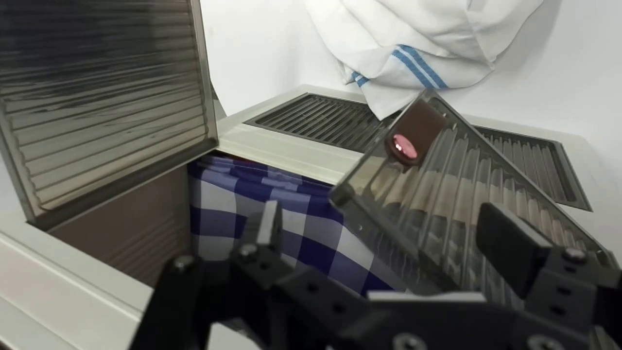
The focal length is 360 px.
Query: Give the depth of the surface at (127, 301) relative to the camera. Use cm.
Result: Approximately 20.1 cm.
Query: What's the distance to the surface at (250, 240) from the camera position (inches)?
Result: I'd estimate 5.0 in.
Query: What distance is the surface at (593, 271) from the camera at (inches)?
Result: 4.3 in or so.
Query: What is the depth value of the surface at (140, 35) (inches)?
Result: Estimated at 12.5 in.
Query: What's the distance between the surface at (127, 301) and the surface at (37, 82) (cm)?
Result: ~17.0 cm
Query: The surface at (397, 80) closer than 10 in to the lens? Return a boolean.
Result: false
